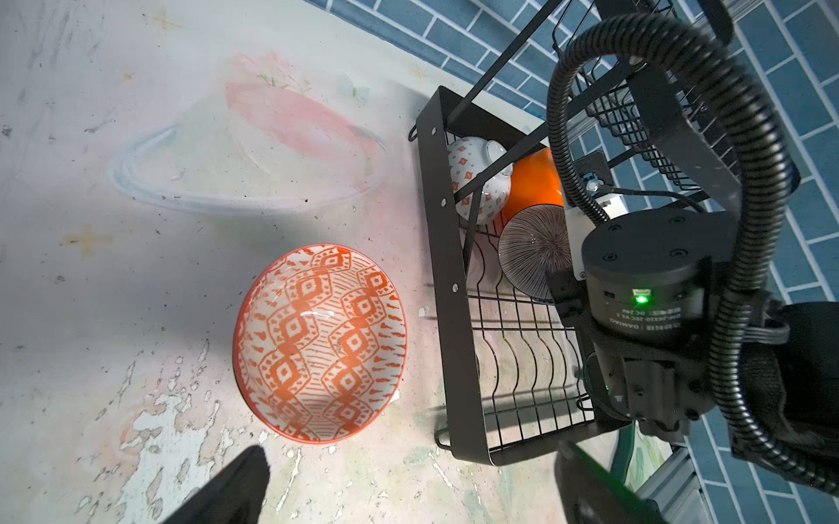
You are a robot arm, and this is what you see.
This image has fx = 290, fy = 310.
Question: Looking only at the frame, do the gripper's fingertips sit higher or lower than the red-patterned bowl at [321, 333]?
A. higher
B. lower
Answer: B

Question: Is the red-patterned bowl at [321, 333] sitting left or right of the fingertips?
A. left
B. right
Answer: A

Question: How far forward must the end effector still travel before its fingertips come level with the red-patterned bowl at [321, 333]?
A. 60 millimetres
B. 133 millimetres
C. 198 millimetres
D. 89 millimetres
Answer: B

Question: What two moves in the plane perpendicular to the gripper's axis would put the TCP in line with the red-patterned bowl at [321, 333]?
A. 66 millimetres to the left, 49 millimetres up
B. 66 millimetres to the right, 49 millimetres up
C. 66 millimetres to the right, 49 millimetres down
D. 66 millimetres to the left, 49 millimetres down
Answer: D

